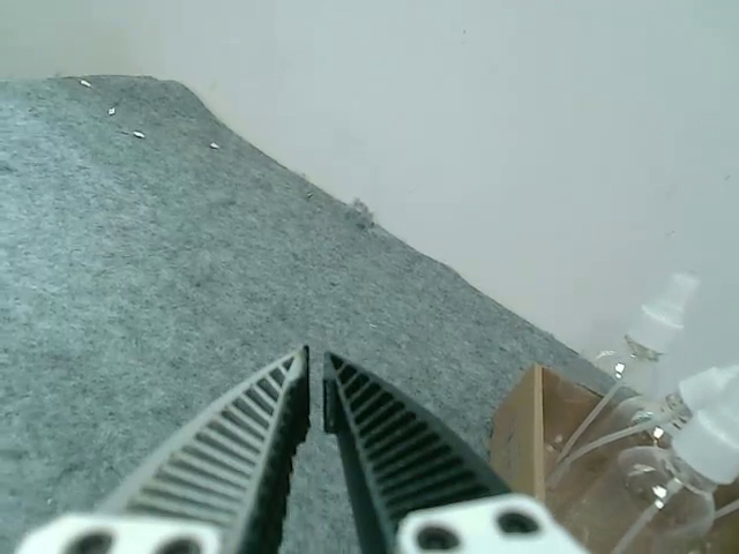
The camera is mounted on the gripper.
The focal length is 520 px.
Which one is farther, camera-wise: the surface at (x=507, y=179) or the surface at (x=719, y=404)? The surface at (x=507, y=179).
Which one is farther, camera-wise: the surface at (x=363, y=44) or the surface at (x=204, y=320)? The surface at (x=363, y=44).
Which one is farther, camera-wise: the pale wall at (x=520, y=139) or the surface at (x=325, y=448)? The pale wall at (x=520, y=139).
